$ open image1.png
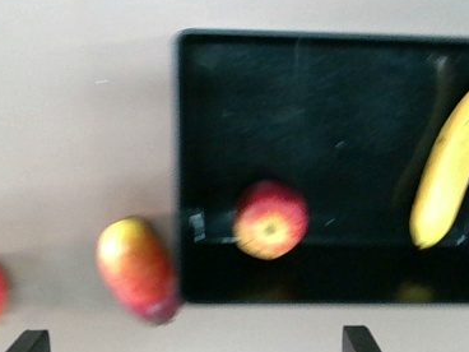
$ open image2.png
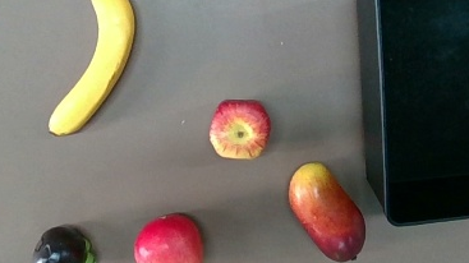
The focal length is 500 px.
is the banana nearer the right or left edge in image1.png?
right
